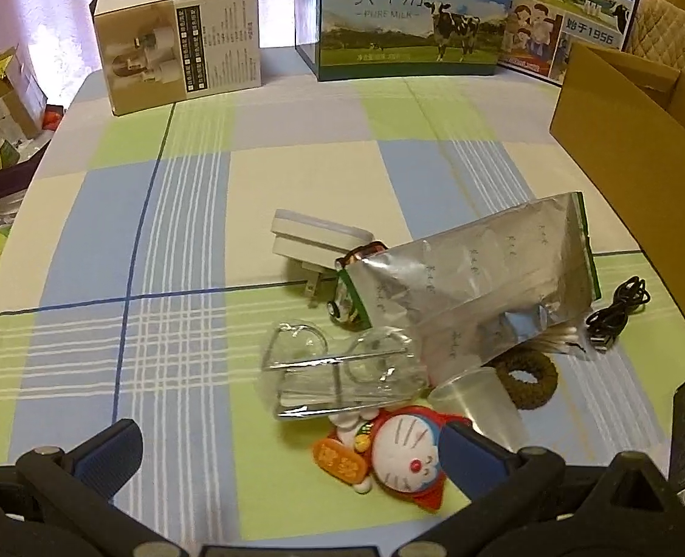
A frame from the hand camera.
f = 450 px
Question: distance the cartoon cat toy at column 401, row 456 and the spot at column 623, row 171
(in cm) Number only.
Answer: 37.7

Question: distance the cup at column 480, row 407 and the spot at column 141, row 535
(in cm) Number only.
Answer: 21.1

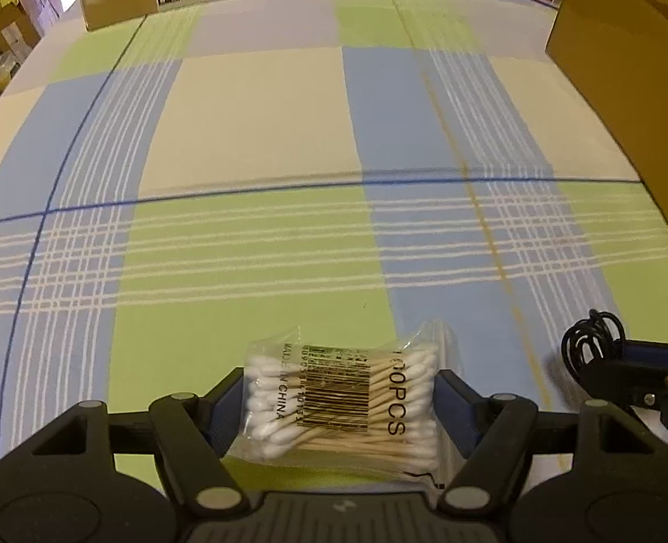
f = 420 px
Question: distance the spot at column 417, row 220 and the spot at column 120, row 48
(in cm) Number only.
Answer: 34.9

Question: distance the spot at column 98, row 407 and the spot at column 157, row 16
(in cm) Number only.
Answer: 46.1

